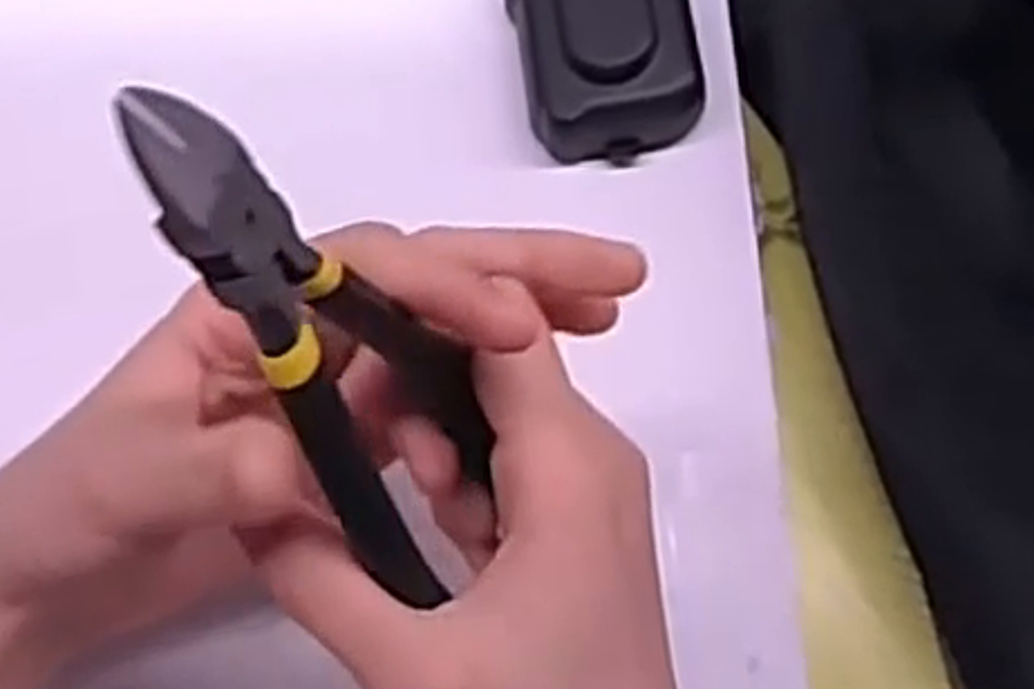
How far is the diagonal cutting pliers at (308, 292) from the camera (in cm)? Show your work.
Edge pixels: (138, 85), (446, 603)
True size across the line of sight ≈ 11.3 cm
Apparent size = √((446 - 138)² + (603 - 85)²) = 603 px
Focal length ≈ 1470 px
Depth = focal length × true size / apparent size = 1470 × 11.3 / 603 = 27.5 cm
